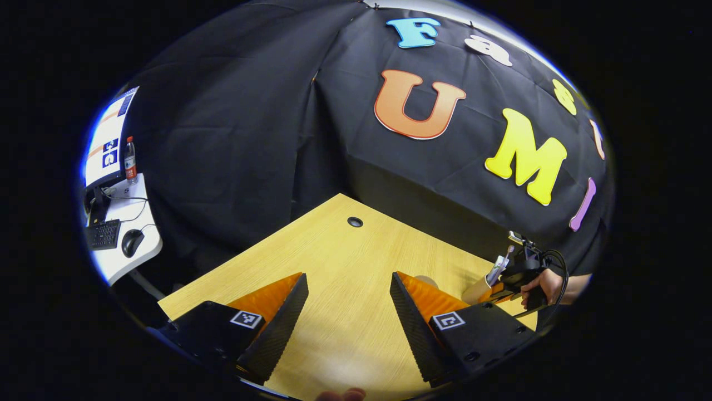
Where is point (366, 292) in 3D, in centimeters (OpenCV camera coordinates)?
(2.1, 20.8, 31.5)

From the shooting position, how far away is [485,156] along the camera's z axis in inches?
17.05

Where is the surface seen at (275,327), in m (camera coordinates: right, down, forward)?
(-0.044, 0.078, 0.065)

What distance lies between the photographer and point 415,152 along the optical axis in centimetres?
52.4

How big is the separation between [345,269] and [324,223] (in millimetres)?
168

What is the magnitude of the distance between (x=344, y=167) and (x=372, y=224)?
25.5 cm

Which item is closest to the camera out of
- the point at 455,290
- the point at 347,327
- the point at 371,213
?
the point at 347,327

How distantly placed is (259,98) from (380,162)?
1.612 ft

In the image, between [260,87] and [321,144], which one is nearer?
[260,87]

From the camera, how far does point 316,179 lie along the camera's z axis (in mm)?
676

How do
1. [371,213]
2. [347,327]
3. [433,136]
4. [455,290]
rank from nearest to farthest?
[347,327] → [455,290] → [433,136] → [371,213]

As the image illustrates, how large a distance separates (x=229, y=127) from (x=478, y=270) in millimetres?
1006

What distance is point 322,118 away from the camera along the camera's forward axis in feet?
1.868

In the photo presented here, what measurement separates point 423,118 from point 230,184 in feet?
2.299

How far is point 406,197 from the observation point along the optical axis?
58.0cm

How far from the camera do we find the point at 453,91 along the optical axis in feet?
1.350

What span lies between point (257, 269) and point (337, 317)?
0.180 meters

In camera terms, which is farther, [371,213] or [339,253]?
[371,213]

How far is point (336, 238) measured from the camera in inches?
17.33

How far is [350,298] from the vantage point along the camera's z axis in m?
0.293

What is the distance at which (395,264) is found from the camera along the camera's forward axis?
16.38 inches

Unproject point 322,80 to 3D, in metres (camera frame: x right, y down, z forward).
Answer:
(-0.125, -0.516, 0.498)

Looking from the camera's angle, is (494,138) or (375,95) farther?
(375,95)
